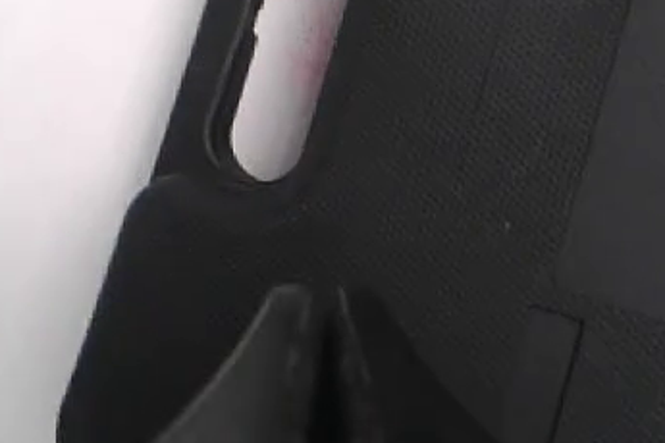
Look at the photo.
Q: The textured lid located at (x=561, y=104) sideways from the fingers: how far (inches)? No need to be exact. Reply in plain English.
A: The arm's lateral step to align the jaws with the textured lid located at (x=561, y=104) is 2 inches to the right.
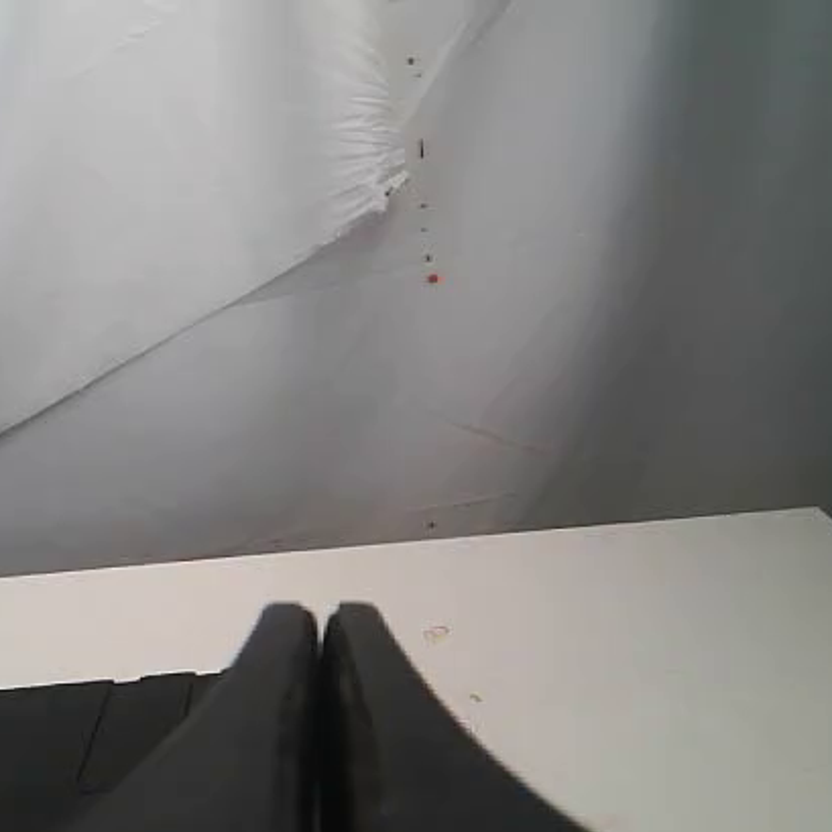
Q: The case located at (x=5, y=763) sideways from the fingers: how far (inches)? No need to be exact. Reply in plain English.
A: The arm's lateral step to align the jaws with the case located at (x=5, y=763) is 5 inches to the left.
